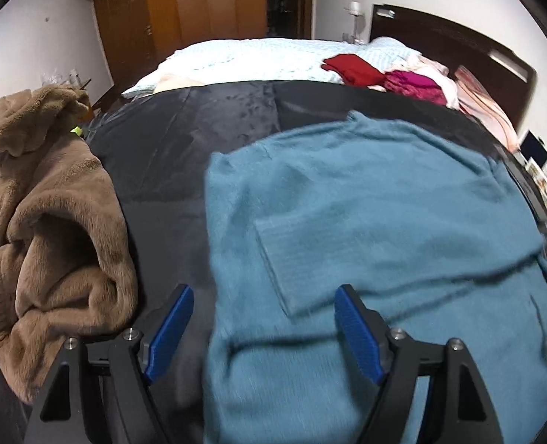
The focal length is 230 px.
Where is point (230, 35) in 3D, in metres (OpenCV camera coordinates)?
(-0.536, -2.493, 2.235)

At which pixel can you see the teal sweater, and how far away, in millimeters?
(360, 204), 181 millimeters

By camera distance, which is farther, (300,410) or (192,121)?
(192,121)

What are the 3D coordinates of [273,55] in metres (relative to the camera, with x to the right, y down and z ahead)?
(0.011, -0.979, 1.084)

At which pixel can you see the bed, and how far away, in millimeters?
(238, 60), 1020 millimeters

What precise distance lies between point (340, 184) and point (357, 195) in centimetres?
2.1

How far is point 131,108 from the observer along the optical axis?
364mm

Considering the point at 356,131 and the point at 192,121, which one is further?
the point at 192,121

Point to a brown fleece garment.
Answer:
[52, 212]

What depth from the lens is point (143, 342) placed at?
0.064m

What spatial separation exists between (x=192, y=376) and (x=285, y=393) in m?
0.064

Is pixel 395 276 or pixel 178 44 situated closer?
pixel 395 276

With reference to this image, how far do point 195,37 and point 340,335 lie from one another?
11.075 feet

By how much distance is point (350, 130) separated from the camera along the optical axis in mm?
262

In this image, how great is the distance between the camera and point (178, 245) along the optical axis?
0.182m

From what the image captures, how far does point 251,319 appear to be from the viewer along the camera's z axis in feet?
0.406

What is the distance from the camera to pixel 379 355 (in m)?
0.063

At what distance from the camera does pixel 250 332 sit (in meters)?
0.120

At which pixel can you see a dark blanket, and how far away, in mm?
(179, 153), 260 mm

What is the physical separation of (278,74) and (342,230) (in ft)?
3.181

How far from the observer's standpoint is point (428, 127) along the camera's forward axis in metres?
0.322
